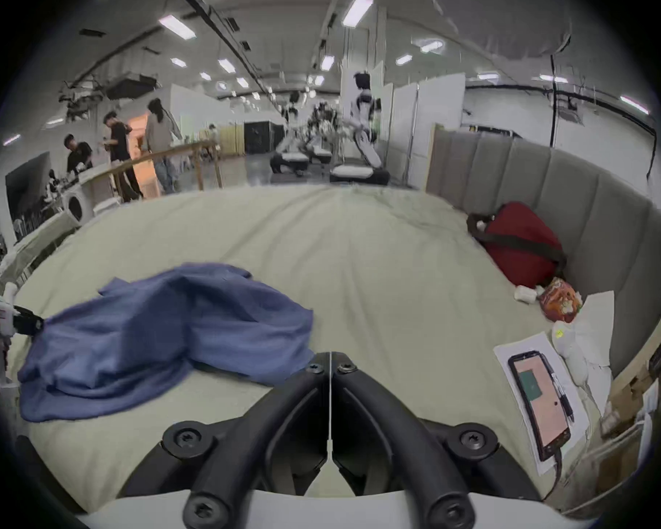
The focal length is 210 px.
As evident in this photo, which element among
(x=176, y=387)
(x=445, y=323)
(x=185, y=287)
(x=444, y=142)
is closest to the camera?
(x=176, y=387)

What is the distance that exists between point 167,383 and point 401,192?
99.2 centimetres

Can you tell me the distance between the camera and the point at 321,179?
305.3 centimetres

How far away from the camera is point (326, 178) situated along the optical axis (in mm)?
3106

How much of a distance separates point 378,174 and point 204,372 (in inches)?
94.88

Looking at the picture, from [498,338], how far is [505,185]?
0.518 m

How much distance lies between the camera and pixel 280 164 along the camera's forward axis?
10.657ft

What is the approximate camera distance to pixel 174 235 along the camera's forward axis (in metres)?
0.447

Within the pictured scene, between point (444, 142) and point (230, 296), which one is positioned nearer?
point (230, 296)

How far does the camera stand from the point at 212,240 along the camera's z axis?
429 mm

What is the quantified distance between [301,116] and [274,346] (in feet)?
12.583

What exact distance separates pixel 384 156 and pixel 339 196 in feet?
11.739

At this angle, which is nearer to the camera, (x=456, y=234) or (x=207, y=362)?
(x=207, y=362)

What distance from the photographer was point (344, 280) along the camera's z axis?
336 millimetres

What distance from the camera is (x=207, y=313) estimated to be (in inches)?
8.84

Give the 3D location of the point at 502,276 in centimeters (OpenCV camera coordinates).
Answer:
(39.3, 2.6, 36.5)

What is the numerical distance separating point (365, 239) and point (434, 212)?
14.77 inches

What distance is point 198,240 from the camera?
1.403ft

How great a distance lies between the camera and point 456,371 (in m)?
0.198

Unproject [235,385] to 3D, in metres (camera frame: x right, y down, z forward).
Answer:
(-0.100, 0.126, 0.177)

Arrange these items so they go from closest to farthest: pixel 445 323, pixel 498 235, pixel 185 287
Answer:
pixel 185 287 → pixel 445 323 → pixel 498 235

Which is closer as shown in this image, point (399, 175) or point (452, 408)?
point (452, 408)

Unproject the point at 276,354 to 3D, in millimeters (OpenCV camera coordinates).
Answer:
(-59, 98, 206)
